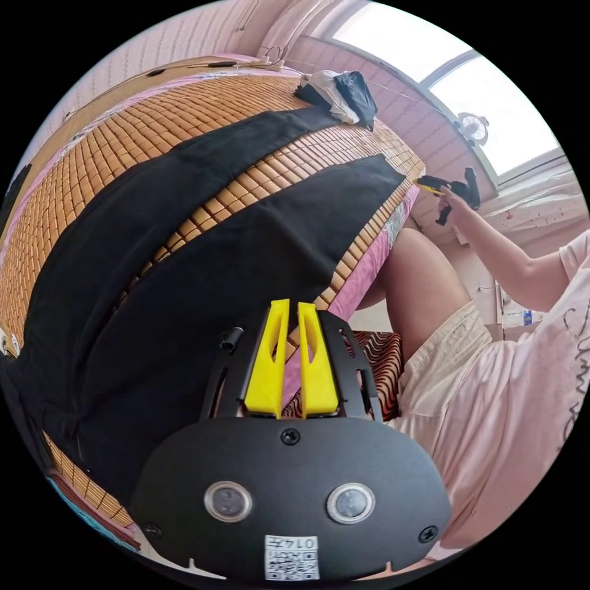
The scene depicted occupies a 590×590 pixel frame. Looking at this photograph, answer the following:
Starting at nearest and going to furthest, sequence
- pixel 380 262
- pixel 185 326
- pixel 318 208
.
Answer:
pixel 185 326 < pixel 318 208 < pixel 380 262

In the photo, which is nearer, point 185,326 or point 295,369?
point 185,326

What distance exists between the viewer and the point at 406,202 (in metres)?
0.441

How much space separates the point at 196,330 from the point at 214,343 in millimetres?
25

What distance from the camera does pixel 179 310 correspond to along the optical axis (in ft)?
0.555

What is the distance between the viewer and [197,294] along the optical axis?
181 mm

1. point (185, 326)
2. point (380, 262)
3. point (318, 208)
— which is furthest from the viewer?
point (380, 262)

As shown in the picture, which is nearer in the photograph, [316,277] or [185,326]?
[185,326]

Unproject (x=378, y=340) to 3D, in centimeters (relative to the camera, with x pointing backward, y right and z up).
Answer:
(-36.5, 18.6, -9.0)

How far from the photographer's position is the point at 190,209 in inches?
7.53

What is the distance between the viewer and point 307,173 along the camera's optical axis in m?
0.290

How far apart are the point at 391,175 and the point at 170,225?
609 mm

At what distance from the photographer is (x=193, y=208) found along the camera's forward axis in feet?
0.636

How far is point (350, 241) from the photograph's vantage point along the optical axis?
0.964ft

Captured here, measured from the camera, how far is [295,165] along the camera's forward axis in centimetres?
28.5

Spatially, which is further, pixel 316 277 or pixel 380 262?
pixel 380 262

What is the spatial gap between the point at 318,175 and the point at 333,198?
0.205 feet

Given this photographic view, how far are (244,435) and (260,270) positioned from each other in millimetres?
194

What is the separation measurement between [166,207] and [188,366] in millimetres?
210

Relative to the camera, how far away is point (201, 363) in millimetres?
172

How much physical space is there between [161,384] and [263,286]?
17.2 centimetres

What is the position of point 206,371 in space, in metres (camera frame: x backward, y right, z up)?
(-0.173, -0.103, -0.080)

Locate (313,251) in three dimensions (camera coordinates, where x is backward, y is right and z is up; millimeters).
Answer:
(-251, 25, 73)
